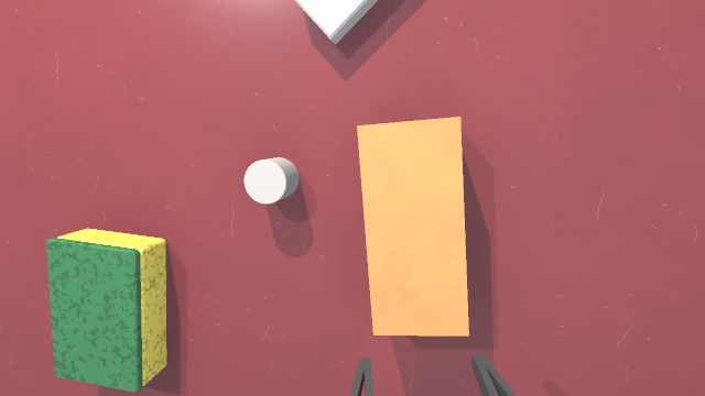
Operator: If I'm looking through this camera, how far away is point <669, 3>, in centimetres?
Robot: Roughly 20.5 centimetres.
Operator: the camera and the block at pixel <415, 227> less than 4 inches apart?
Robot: no
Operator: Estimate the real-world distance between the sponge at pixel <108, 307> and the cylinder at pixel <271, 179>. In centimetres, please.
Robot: Close to 14.4 centimetres.
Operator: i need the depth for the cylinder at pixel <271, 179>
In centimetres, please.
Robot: The cylinder at pixel <271, 179> sits about 23.1 centimetres away.
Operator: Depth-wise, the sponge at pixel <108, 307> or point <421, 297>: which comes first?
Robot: The closer one is point <421, 297>.
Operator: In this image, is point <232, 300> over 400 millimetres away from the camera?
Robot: no
